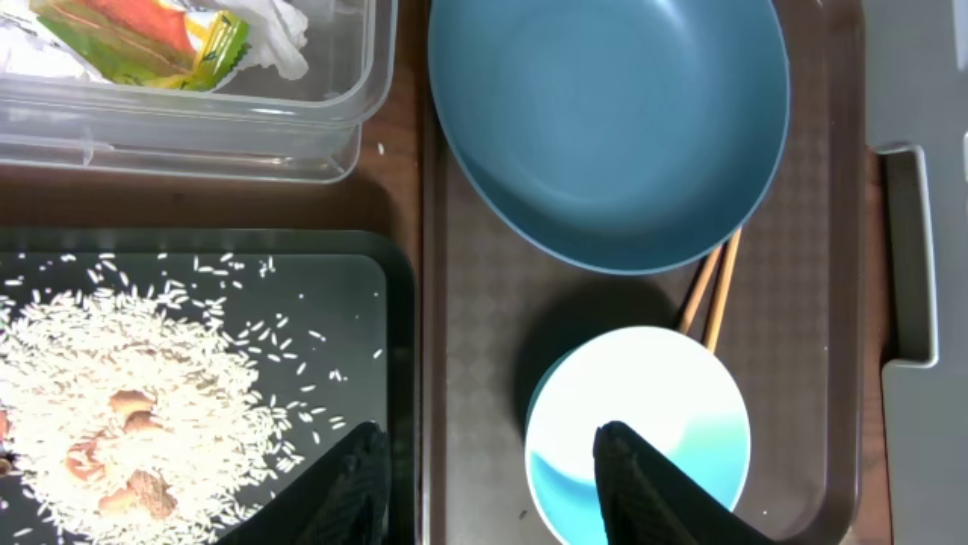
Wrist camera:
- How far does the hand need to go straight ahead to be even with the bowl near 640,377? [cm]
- approx. 15.9 cm
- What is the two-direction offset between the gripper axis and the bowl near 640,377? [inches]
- right 3.5 in, then down 4.2 in
